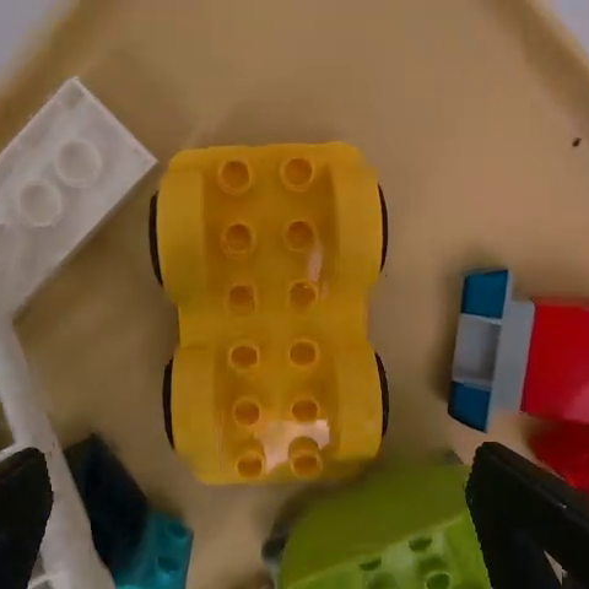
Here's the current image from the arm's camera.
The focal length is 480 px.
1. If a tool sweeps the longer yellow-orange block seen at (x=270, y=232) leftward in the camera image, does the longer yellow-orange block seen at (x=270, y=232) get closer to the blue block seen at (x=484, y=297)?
no
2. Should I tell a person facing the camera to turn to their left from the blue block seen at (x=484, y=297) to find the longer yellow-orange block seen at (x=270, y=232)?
no
